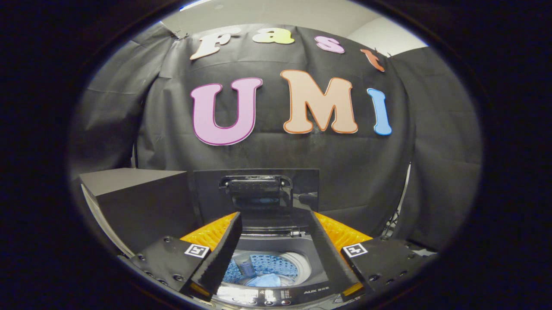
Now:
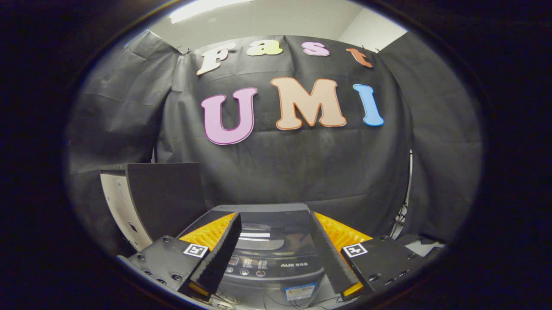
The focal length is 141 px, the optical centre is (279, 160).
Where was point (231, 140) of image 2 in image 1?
[226, 140]
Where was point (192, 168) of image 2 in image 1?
[181, 178]
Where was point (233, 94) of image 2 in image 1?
[232, 84]
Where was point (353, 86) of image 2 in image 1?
[367, 90]
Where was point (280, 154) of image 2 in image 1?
[283, 161]
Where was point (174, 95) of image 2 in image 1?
[161, 82]
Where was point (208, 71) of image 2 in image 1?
[204, 55]
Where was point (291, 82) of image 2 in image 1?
[304, 76]
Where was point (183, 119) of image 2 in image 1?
[168, 110]
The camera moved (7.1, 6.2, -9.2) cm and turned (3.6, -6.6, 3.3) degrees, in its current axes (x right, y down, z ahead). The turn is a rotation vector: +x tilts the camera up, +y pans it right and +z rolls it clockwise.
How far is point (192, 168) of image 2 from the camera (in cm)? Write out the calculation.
Match in image 1: (181, 178)
Lens distortion: too large to triangulate
Depth ≈ 40.9 cm
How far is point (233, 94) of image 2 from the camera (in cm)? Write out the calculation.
Match in image 1: (232, 84)
Lens distortion: too large to triangulate
Depth ≈ 57.5 cm
